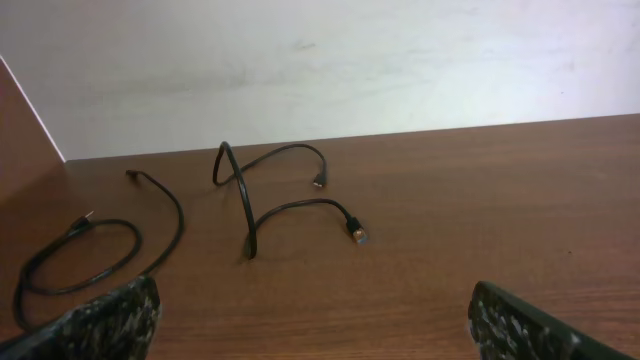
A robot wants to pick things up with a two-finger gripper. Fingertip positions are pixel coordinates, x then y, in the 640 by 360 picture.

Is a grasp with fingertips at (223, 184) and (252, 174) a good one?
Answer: Yes

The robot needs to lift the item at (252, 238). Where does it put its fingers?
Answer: [[229, 189], [253, 183]]

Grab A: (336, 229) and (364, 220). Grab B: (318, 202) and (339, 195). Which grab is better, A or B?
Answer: A

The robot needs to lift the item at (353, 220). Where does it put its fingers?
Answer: [[335, 225], [360, 217]]

